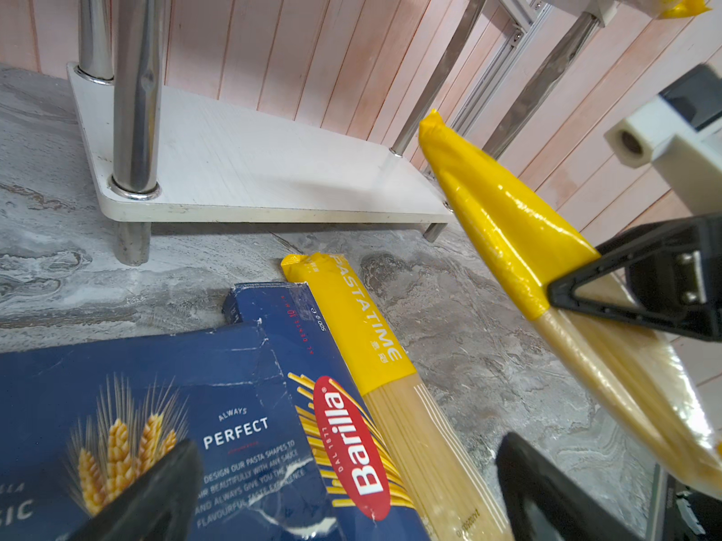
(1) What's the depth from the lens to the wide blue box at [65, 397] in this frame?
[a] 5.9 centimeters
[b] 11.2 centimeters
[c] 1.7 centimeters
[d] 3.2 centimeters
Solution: [b] 11.2 centimeters
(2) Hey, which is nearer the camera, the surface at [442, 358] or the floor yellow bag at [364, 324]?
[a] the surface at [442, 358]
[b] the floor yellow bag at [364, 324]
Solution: [b] the floor yellow bag at [364, 324]
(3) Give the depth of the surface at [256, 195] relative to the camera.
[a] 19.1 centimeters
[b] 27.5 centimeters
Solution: [b] 27.5 centimeters
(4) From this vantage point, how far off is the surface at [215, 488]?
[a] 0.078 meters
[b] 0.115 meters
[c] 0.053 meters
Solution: [b] 0.115 meters
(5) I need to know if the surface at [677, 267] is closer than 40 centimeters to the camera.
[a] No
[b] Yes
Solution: [b] Yes
